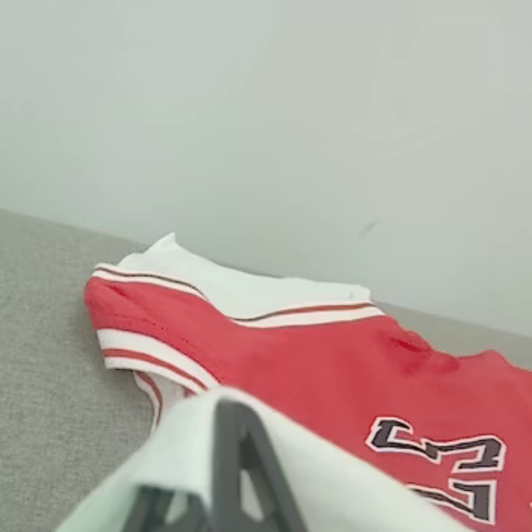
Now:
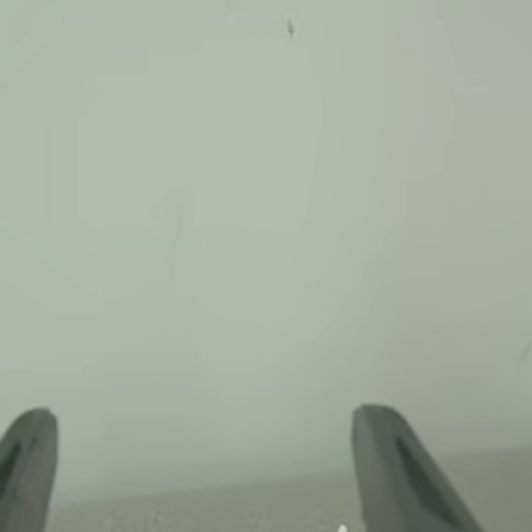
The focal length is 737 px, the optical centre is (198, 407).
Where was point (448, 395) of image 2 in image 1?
[287, 240]
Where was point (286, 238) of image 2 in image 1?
[195, 27]
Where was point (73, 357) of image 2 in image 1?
out of view
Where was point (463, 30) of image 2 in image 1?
out of view
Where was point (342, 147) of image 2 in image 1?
out of view
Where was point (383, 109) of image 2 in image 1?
out of view
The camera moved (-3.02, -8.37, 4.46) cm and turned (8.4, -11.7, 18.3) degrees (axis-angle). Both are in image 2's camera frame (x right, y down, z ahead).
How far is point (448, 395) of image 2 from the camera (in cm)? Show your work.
Match in image 1: (287, 240)
Lens distortion: small
With the camera's turn undone = (287, 240) rotated by (-8.4, 11.7, -18.3) degrees = (397, 301)
Disparity in y = 301 - 395 = -94 px
Pixels from centre = 301 - 407 = -106 px
Depth = (focal length × move down - pixels from centre × move ahead) / disparity = (737 × (-8.37) - (-106) × 4.46) / (-94) = (-6168.69 - (-472.76)) / (-94) = -5695.93 / (-94) = 60.6 cm
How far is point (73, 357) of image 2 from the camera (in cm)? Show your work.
Match in image 1: out of view, so can't triangulate
Depth ≈ 56.6 cm
